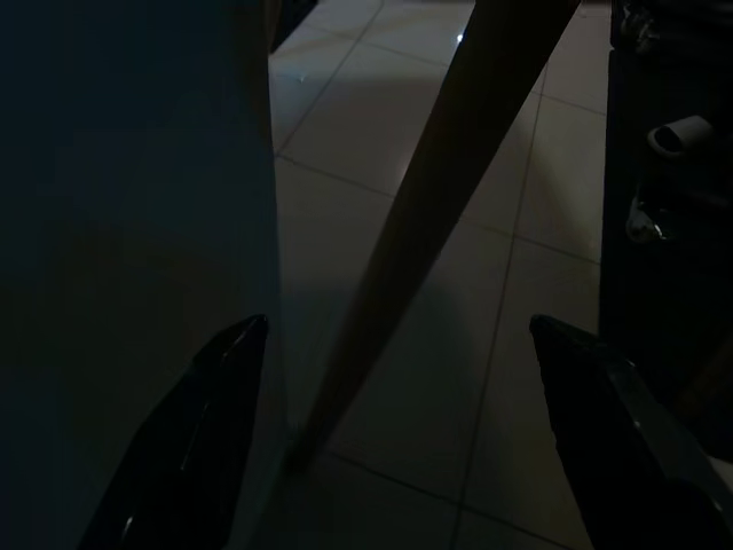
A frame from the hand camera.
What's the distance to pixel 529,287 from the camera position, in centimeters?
87.2

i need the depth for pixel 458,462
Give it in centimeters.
69.8

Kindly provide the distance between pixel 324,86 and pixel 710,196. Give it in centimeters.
86.6

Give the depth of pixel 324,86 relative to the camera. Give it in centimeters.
103.6

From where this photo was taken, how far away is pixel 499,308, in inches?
33.1

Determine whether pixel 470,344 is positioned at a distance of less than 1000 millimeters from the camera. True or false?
true

